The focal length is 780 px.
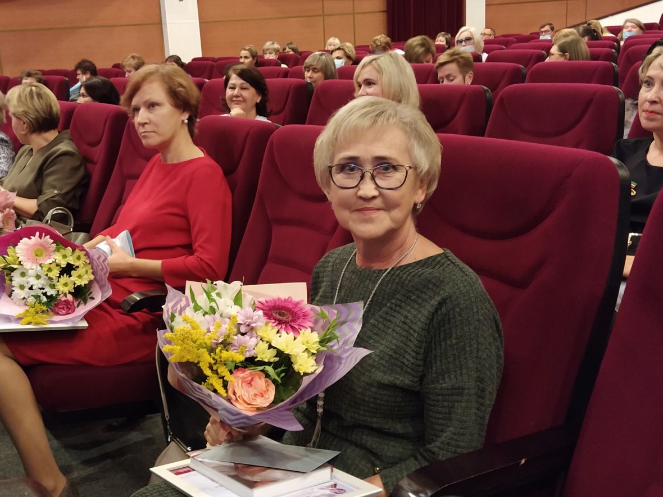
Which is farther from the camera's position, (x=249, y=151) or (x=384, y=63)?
(x=384, y=63)

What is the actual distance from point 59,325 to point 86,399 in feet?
0.63

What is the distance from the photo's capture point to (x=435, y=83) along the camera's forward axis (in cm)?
439

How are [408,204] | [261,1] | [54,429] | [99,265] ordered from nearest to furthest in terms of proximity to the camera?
[408,204]
[99,265]
[54,429]
[261,1]

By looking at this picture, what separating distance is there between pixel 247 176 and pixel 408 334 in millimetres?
1079

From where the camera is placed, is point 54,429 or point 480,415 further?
point 54,429

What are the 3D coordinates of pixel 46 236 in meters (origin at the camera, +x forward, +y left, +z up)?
(1.85, 0.70, 0.03)

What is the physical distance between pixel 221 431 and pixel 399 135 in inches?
22.7

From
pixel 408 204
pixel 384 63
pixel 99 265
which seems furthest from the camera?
pixel 384 63

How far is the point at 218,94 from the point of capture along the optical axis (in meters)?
4.81

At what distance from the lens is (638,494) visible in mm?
1169

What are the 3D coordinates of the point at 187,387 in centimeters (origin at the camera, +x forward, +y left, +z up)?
(112, 21, -20)

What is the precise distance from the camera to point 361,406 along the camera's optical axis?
4.20 feet

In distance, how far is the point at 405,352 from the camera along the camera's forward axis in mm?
1235

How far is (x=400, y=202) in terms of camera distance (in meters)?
1.34

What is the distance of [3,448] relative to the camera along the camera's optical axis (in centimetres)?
232

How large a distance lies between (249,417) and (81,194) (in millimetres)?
2207

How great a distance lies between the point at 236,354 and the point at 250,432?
194 millimetres

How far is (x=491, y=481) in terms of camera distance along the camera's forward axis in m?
1.12

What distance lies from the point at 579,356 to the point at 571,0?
13562mm

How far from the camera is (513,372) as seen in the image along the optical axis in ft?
4.48

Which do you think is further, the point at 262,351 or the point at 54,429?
the point at 54,429

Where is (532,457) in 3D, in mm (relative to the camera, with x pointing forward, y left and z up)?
(1181, -296, -310)
